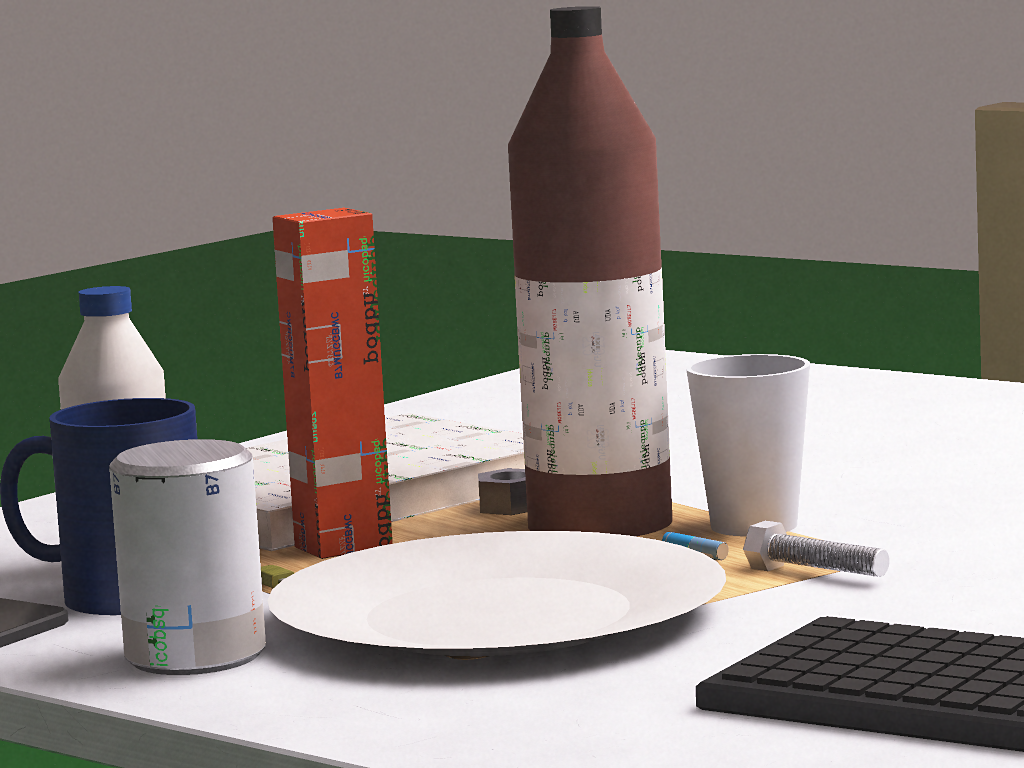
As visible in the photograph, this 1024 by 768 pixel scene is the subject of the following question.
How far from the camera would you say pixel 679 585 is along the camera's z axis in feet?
5.400

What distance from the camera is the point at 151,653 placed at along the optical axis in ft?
5.150

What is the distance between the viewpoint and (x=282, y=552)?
1.820m

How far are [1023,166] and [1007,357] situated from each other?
0.905 feet

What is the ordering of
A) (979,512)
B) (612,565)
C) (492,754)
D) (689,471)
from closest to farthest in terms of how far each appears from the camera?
(492,754), (612,565), (979,512), (689,471)

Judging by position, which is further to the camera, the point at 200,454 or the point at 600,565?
the point at 600,565

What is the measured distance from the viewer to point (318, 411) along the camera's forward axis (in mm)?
1784

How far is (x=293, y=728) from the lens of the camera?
4.819 ft

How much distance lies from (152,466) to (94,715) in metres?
0.130

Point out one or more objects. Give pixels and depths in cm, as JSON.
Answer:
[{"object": "plug", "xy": [274, 575], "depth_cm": 173.3}, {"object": "bolt", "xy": [783, 549], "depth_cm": 170.5}]

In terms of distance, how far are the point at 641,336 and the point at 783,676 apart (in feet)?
1.269

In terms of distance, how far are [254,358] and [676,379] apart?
389.3cm

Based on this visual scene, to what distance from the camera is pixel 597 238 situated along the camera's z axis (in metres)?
1.775

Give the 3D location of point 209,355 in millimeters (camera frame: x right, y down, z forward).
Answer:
(-615, -58, 6200)

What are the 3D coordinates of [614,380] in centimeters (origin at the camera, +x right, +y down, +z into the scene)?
(6.0, -0.2, 179.2)

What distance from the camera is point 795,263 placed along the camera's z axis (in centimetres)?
699.6

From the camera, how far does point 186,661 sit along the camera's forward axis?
1565 millimetres

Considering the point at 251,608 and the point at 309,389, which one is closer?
the point at 251,608
